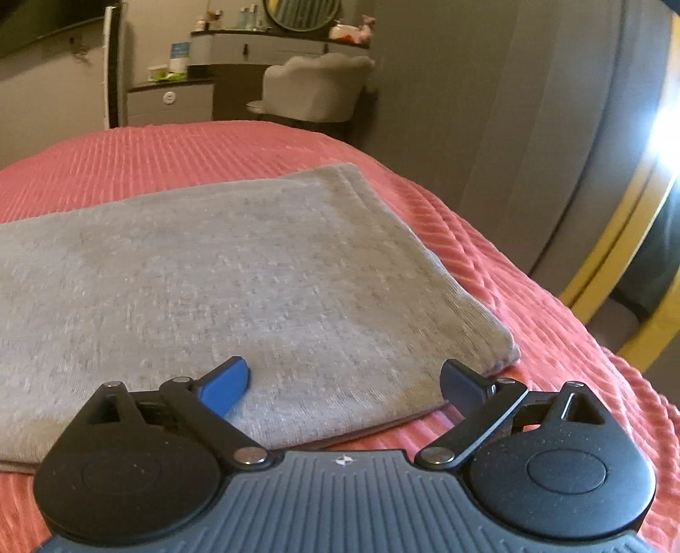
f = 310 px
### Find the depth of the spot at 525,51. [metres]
0.672 m.

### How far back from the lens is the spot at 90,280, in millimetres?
165 mm.

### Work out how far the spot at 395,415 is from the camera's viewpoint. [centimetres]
14.1 cm.

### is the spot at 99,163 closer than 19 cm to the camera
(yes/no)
No.

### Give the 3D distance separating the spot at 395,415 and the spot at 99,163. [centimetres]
45.6 cm.

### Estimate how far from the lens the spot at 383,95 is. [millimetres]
1354 mm.

